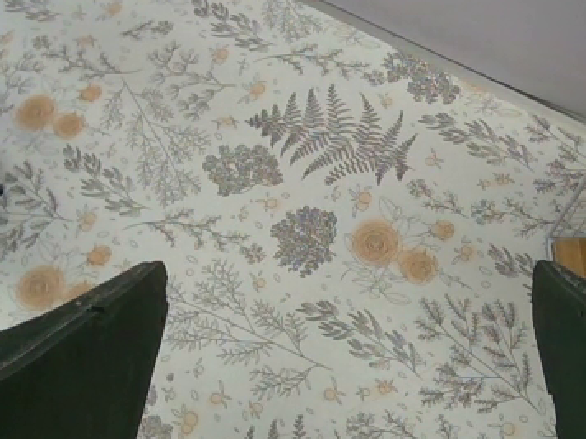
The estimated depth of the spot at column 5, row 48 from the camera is 67.8 cm.
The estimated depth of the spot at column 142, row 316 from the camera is 13.6 cm.
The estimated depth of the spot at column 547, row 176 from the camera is 52.8 cm.
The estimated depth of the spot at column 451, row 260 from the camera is 51.6 cm.
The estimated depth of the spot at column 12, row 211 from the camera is 60.2 cm.
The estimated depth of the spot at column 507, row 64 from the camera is 53.2 cm.
